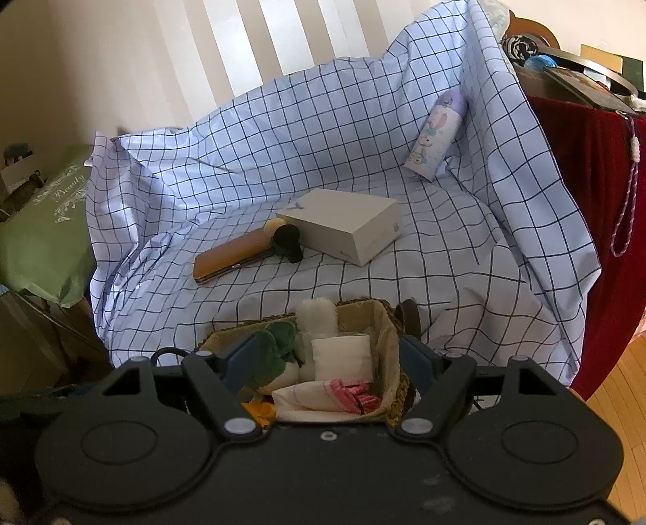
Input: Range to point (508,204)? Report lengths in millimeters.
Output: Around 322 mm.
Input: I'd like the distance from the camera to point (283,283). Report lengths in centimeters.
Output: Around 38.3 cm.
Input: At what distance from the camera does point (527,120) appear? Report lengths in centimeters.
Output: Around 28.6 cm.
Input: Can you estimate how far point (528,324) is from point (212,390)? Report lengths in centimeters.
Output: Around 33.3 cm.
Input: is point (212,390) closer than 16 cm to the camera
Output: Yes.
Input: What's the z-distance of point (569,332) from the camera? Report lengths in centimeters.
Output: Around 25.7 cm.
